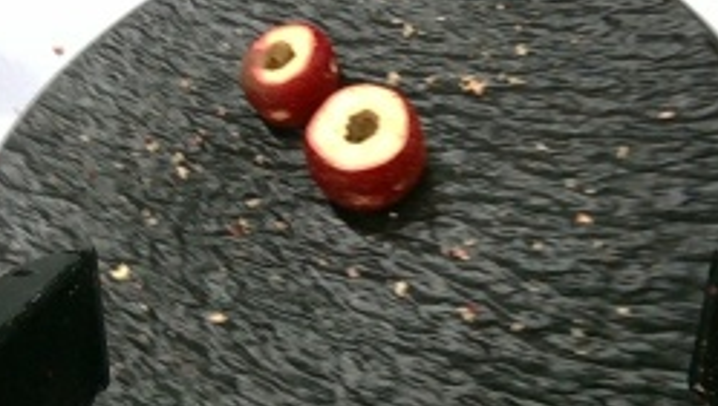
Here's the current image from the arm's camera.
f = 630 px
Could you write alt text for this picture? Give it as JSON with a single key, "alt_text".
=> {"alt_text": "Two round red objects with pale, cut-looking tops and brown centres sit on a dark, rippled round surface scattered with crumbs, with black gripper jaws at the edges."}
How far does the point at (177, 33) lie from the point of view of this shot? Tell me briefly.
=> The scene depth at the point at (177, 33) is 211 mm.
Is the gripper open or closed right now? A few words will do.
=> Open, jaws wide apart
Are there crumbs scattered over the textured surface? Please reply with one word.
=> Yes
In this picture, how far from the camera is the point at (589, 211)? Use a full sentence.
=> From the viewpoint of this photo, the point at (589, 211) is 145 mm away.
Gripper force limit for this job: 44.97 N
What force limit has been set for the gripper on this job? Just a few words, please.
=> 44.97 N
Does the camera see the point at (341, 27) from a shorter distance than the point at (24, 318)? Answer yes or no.
=> no
i need the depth for the black plate at (595, 346)
Use a full sentence.
=> The camera is separated from the black plate at (595, 346) by 127 mm.
